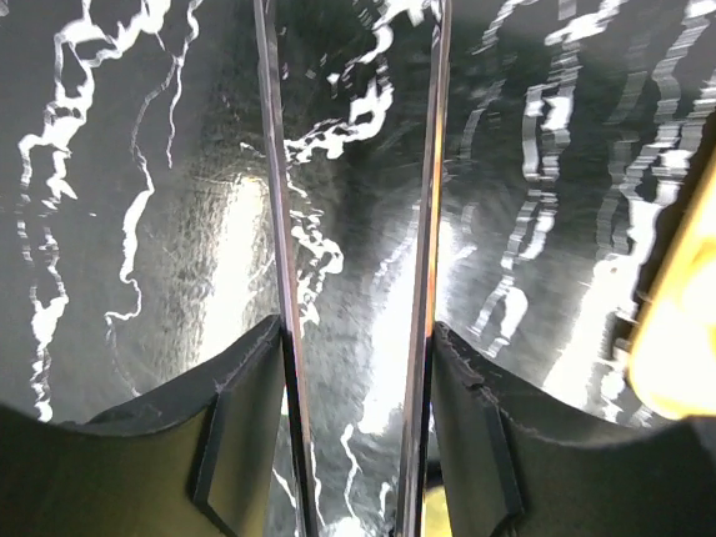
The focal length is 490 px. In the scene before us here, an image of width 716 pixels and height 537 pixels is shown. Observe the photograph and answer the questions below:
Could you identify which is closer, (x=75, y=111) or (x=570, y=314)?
(x=75, y=111)

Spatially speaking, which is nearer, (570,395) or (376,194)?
(376,194)

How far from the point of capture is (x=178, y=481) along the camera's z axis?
0.201 ft

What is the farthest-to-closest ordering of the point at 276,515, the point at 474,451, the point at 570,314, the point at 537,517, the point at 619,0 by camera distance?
the point at 276,515, the point at 570,314, the point at 619,0, the point at 474,451, the point at 537,517

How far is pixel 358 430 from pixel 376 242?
10.6 centimetres

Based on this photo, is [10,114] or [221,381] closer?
[221,381]

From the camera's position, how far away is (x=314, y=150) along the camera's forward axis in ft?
0.77

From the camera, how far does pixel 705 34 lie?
22.4cm

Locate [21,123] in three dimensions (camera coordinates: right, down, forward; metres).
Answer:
(-0.157, -0.068, 0.227)

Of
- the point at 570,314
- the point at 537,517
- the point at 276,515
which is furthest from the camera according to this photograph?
the point at 276,515

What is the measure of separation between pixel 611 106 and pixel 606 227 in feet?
0.20

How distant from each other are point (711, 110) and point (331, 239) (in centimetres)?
19.6

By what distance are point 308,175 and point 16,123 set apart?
0.452 feet

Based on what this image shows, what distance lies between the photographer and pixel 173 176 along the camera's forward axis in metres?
0.23

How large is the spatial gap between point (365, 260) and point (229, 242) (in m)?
0.07

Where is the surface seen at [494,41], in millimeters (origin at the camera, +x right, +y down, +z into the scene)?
(63, -105, 223)

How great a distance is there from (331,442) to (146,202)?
0.526ft

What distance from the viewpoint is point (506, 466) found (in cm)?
7.0

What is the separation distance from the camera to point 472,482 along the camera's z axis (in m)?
0.09

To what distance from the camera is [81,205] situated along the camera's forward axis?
0.778ft

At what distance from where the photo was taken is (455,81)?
0.23m

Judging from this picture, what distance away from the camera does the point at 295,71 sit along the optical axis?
0.22 metres

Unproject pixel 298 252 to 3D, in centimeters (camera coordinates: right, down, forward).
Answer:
(-3.0, -0.8, 24.5)
